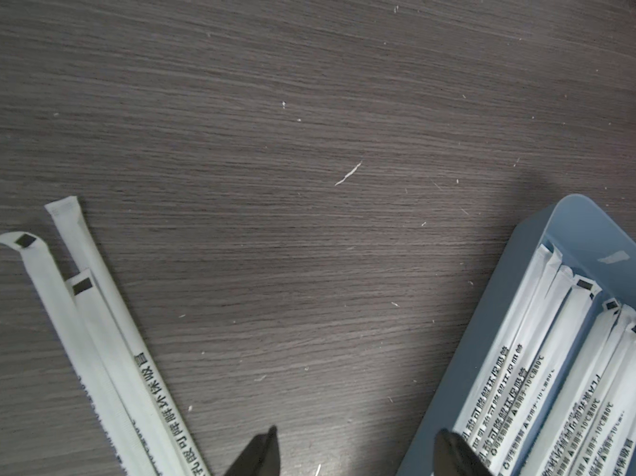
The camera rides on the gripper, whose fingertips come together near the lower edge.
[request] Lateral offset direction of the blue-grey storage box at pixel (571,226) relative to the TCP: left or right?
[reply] Right, no doubt.
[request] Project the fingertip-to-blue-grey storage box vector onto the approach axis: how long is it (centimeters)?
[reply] 15.1 centimeters along the approach axis.
